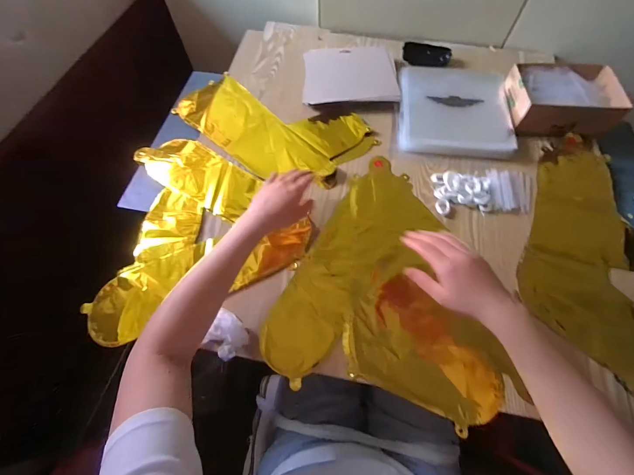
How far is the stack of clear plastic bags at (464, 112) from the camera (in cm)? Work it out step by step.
Edges: (396, 137), (516, 137)
Actual size ≈ 24.5 cm
Size in pixels = 516 - 396 = 120 px
Focal length ≈ 300 px
Depth = focal length · actual size / size in pixels = 300 · 24.5 / 120 = 61.2 cm
